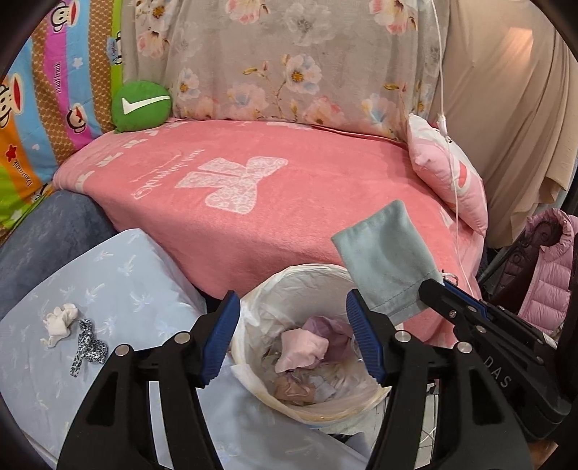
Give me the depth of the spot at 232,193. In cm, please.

Maybe 45.2 cm.

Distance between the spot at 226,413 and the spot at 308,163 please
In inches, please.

Roughly 23.1 in.

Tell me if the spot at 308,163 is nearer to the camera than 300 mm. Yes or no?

no

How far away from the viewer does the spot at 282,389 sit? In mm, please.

355 mm.

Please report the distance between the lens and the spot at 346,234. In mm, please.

It's 185 mm away.

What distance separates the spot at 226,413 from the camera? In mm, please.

The camera is 194 mm from the spot at 226,413.

